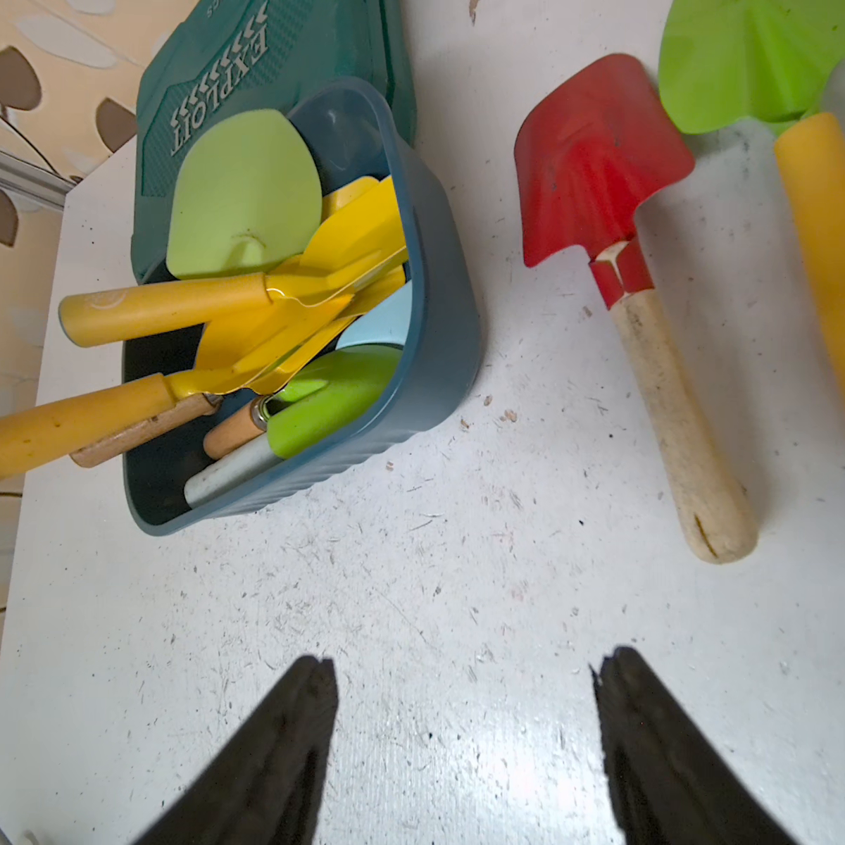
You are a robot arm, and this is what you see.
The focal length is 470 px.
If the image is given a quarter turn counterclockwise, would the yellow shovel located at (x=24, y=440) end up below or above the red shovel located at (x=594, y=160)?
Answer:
below
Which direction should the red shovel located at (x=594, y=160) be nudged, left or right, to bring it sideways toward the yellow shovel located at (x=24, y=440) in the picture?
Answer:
left
